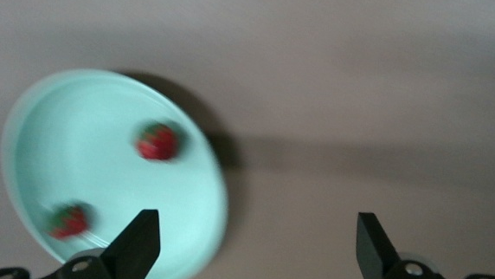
Would you mind estimating how wide the small red strawberry at column 158, row 139 is (mm)? Roughly is fine.
Answer: That'd be about 32 millimetres.
Find the distance between the small red strawberry at column 158, row 139 and the camera. (in mm) Roughly is fine.
Answer: About 261 millimetres.
